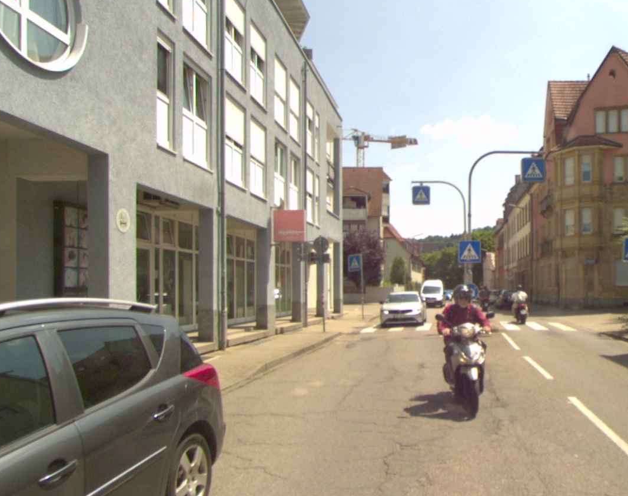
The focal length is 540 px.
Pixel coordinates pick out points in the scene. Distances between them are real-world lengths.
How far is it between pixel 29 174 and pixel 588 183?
104 feet

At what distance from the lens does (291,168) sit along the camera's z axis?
2019 centimetres

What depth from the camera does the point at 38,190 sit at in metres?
10.8

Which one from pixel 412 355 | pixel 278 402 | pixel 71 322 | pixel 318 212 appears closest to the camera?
pixel 278 402

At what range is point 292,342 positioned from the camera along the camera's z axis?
16379 mm

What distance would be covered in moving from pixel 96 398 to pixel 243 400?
5.65 meters

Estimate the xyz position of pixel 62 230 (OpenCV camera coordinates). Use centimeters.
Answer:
(-438, -27, 1107)

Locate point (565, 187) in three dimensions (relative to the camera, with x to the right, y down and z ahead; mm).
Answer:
(16981, -4108, 33565)

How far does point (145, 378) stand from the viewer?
3626 millimetres

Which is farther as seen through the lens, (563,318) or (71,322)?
(563,318)

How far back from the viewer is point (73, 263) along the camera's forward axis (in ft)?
37.3

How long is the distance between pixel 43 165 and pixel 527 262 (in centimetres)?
5027

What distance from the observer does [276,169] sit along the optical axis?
62.0 feet

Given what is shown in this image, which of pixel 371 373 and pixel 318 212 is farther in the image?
pixel 318 212

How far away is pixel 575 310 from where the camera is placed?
104ft

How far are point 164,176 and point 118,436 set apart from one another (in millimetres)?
8841

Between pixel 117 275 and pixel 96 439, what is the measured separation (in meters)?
7.19

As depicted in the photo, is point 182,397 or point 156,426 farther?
point 182,397

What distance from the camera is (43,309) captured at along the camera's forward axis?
1077cm

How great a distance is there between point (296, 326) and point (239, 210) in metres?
6.33

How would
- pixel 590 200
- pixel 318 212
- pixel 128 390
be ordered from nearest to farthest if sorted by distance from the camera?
pixel 128 390 < pixel 318 212 < pixel 590 200

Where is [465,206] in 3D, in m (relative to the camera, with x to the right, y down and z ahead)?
(7.12, -1.91, 23.88)

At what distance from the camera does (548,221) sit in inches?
1597
